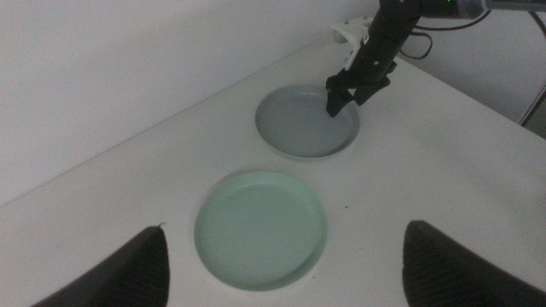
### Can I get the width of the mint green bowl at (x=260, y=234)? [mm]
around 188 mm

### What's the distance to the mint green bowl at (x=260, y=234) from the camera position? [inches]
around 22.2 in

